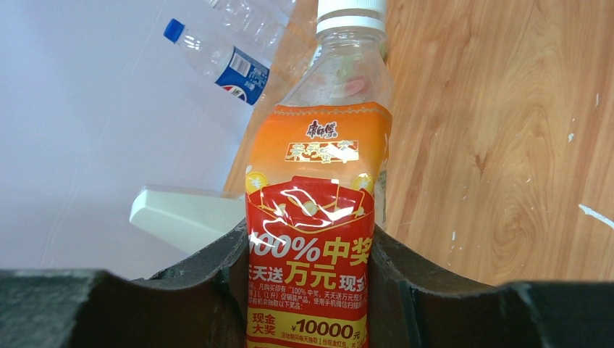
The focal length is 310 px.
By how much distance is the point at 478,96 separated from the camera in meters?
0.326

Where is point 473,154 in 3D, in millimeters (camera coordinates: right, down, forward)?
(159, -23, 308)

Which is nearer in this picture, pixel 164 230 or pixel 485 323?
pixel 485 323

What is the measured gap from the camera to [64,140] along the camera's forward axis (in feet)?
1.671

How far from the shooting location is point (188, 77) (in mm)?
629

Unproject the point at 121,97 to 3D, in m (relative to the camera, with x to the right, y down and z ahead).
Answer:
(-0.343, -0.142, 0.556)

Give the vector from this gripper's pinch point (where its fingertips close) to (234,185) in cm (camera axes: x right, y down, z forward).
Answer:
(-15.8, 0.1, 48.6)

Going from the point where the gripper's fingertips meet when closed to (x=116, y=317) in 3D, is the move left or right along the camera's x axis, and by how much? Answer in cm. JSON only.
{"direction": "left", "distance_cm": 1.9}

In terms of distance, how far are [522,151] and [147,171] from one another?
0.591 metres

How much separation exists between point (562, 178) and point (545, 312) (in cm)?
27.9

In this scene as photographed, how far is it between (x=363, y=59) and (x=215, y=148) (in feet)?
1.961

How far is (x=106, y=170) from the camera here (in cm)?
54.9

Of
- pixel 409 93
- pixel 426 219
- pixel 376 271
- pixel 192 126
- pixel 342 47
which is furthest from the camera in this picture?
pixel 192 126

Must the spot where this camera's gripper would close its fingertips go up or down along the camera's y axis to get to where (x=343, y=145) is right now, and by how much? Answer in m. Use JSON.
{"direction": "up", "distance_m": 0.027}

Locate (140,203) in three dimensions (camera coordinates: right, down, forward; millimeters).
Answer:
(-199, 30, 360)

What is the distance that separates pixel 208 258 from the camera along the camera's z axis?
87 millimetres

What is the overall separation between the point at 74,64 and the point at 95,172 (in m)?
0.180

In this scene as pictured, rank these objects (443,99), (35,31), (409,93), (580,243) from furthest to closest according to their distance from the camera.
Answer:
(35,31), (409,93), (443,99), (580,243)

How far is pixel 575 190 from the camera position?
240 mm

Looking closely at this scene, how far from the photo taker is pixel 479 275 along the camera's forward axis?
0.266 metres

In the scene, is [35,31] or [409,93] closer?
[409,93]

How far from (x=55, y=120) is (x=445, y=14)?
0.608 meters

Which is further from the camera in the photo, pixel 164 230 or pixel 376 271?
pixel 164 230

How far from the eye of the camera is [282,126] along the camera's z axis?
10.7 centimetres

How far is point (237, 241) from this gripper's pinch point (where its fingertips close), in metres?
0.055

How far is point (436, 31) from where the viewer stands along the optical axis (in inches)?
15.69

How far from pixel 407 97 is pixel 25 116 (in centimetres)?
56.9
